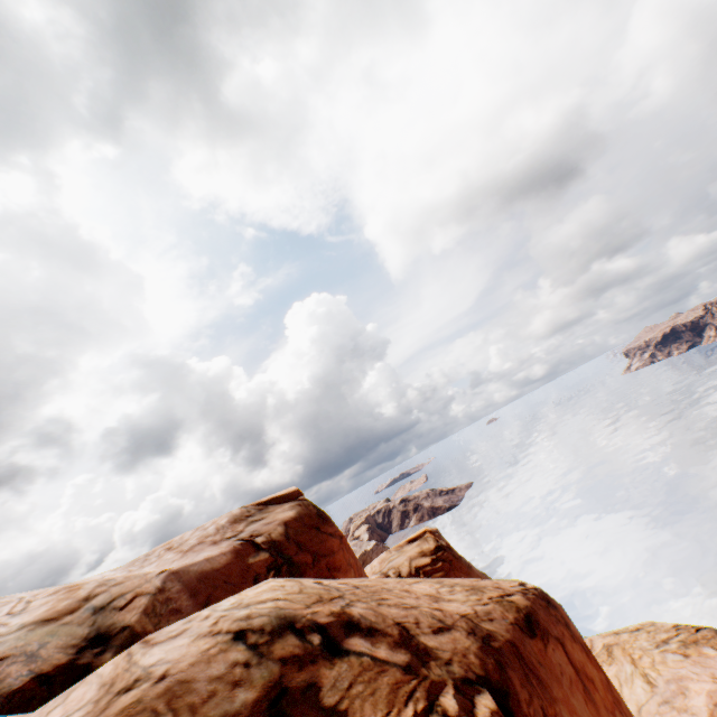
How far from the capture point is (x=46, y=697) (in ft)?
21.1

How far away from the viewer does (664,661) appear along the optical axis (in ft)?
44.4

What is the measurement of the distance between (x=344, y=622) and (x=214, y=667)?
248 centimetres

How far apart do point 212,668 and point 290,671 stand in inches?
47.0

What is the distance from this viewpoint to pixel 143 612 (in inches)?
350

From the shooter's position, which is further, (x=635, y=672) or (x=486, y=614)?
(x=635, y=672)

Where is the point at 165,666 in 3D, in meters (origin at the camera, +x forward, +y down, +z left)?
(5.50, 4.72, 2.96)

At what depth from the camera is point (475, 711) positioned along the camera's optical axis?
543 centimetres

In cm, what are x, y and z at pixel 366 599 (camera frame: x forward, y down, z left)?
(863, 581, -20)

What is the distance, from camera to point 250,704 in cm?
504

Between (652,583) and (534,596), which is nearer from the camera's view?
(534,596)

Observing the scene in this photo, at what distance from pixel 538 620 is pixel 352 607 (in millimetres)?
5527

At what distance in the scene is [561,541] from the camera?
61281mm

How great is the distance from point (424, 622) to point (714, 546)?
55.0 meters

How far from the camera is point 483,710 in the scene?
216 inches

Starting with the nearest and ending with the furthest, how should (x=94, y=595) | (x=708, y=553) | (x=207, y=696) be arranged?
(x=207, y=696), (x=94, y=595), (x=708, y=553)

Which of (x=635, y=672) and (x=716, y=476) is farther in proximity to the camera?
(x=716, y=476)

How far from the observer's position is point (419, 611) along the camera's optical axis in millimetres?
8062

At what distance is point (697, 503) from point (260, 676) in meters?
69.4

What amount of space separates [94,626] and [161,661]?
4.43 meters

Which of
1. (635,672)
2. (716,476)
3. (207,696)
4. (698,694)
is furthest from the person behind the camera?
(716,476)

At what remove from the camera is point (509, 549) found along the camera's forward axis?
69125 mm

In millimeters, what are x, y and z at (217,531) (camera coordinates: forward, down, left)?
(14602, 7050, 5727)
